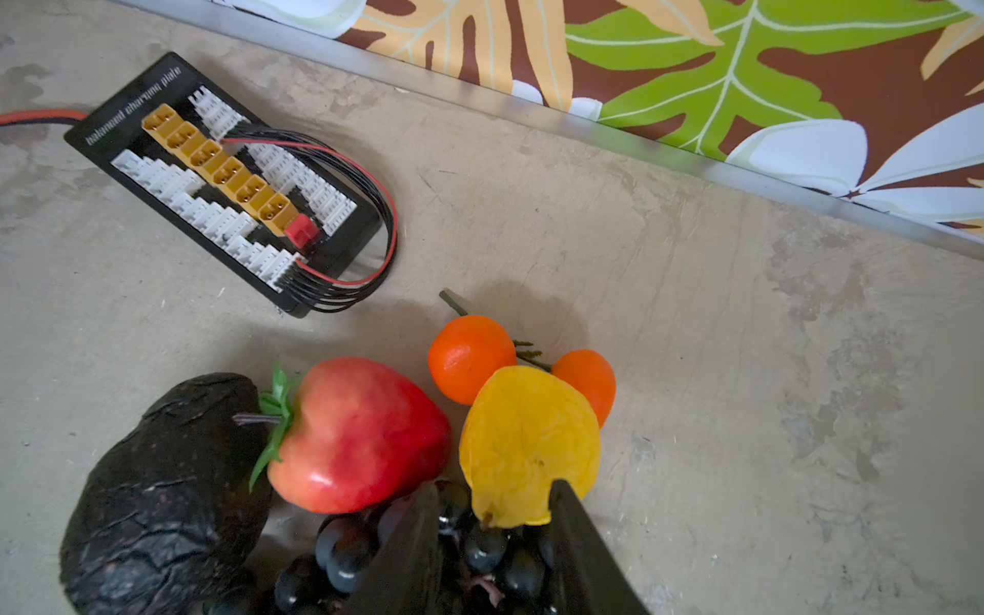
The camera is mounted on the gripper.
(1) Do you know how wide the red fruit @ <367, 443> is? [inches] Just the number.
Solution: 2.6
(2) What width must the gripper clear to close on the yellow fruit @ <531, 438>? [inches] Just the number.
Solution: 2.1
(3) Camera distance of the yellow fruit @ <531, 438>? [inches] Just the number.
Solution: 4.9
(4) From where this photo was taken, how far away is the orange @ <473, 349>? [inches] Just the number.
Solution: 6.3
(5) Depth of the dark purple fruit @ <487, 543> from the viewer? [inches] Just the number.
Solution: 5.2
